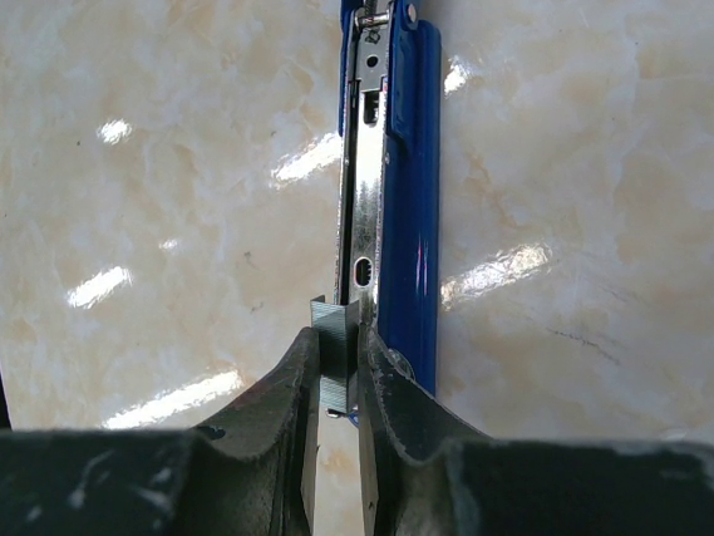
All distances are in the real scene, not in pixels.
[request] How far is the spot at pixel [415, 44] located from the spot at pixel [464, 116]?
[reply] 30 mm
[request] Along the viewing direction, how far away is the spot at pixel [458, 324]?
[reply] 176 mm
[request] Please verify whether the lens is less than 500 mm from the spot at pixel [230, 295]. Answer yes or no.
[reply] yes
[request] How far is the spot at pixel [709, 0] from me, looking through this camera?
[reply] 148 mm
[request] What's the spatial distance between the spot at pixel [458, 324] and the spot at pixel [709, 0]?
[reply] 126 mm
